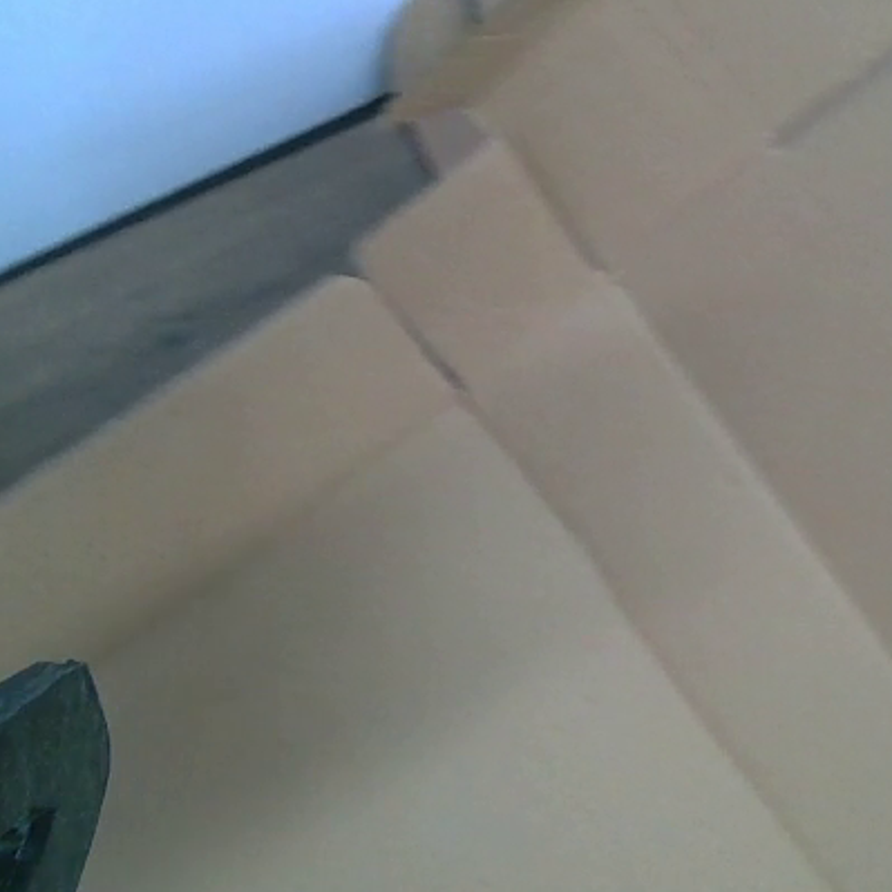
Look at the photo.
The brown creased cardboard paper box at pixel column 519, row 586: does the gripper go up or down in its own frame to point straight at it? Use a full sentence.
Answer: To aim directly at the brown creased cardboard paper box at pixel column 519, row 586, the end effector must shift, in its own frame, down.
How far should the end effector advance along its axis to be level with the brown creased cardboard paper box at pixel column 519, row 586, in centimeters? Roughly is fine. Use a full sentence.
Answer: The forward distance from the fingertips along the gripper's axis to the brown creased cardboard paper box at pixel column 519, row 586 is 16 cm.
